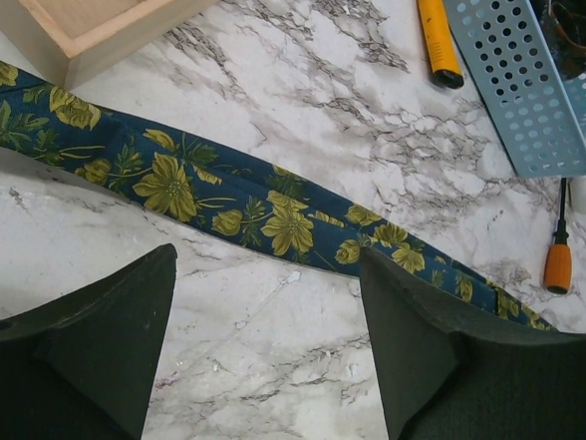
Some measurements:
<question>Sliding the camera sideways to get the pale blue perforated plastic basket located at <543, 116> out of the shot quickest, which way should it move, left or right?</question>
<answer>left</answer>
<question>If I flick the pale blue perforated plastic basket located at <543, 116> sideways toward whichever left-or-right border of the image is farthest, does it go right or left?</question>
<answer>left</answer>
